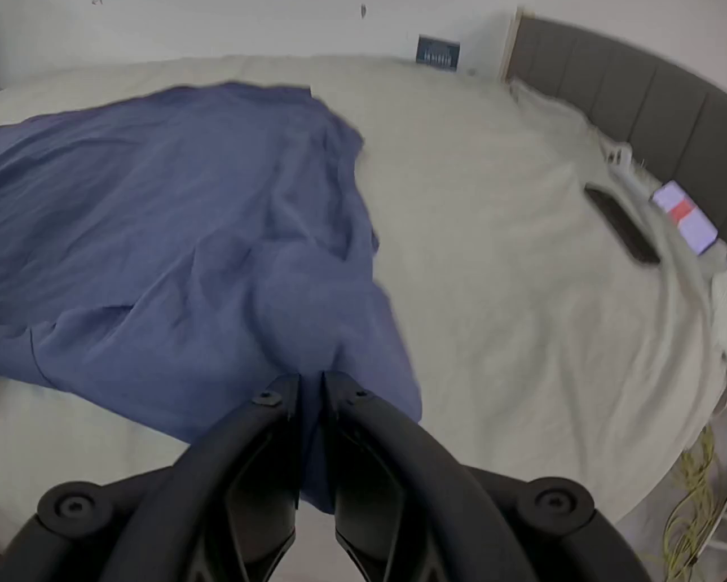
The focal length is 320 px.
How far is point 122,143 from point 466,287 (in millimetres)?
399

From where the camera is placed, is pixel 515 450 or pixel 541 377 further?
pixel 541 377

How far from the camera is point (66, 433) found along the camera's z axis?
0.119 metres

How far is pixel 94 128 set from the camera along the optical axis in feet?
0.938

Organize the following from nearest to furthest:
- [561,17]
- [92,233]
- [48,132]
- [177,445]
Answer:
[177,445], [92,233], [48,132], [561,17]

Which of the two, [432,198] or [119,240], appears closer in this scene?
[119,240]

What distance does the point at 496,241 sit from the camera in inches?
11.51

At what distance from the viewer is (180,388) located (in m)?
0.141

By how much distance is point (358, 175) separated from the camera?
32.2 centimetres

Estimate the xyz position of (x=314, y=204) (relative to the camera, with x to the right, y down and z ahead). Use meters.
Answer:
(-0.040, -0.072, 0.257)

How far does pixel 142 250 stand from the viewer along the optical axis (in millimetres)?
200

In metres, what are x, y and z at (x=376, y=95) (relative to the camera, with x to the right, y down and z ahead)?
(0.034, -0.360, 0.523)

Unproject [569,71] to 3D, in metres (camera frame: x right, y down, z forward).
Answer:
(0.642, -0.597, 0.673)

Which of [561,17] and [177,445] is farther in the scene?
[561,17]

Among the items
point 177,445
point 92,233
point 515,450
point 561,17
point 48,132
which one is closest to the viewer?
point 177,445

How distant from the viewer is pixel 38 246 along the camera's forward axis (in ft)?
0.570

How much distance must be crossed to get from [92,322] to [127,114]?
36.0 cm

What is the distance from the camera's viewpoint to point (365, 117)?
435 millimetres

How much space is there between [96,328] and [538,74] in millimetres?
1221

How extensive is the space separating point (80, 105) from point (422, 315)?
67.7 centimetres

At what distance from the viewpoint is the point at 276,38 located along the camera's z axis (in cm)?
81.3

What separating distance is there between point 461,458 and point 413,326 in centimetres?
8.9

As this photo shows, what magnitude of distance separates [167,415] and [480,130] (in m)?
0.566
